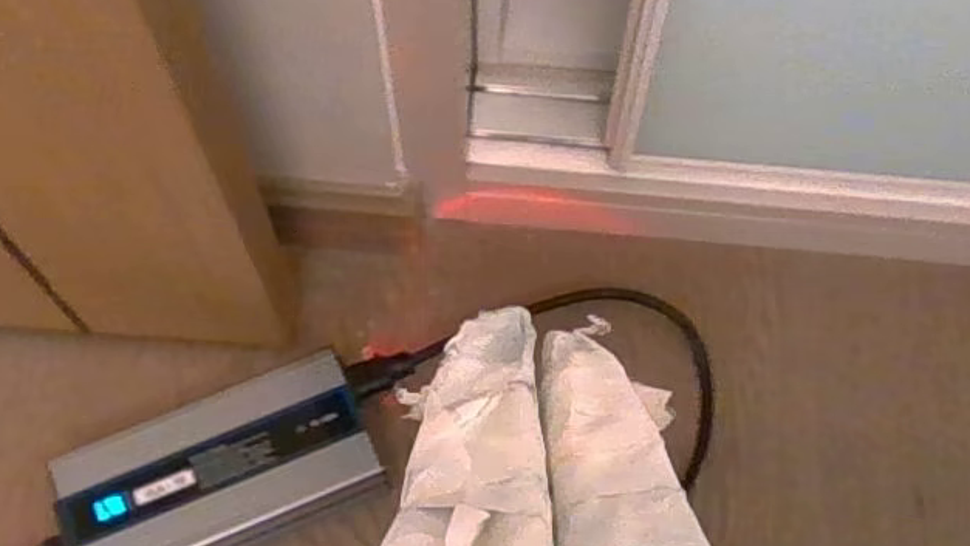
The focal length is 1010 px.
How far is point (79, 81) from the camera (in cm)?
47.9
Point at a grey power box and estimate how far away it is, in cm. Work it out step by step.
Pixel: (191, 484)
Edges: (63, 538), (358, 417)
Size in the image = √((358 − 63)² + (538 − 417)²) = 319 px
Actual size ≈ 21.9 cm
Depth = focal length × actual size ÷ size in the image = 1010 × 21.9 ÷ 319 = 69.3 cm
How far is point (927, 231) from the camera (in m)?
0.771
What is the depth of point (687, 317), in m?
0.791
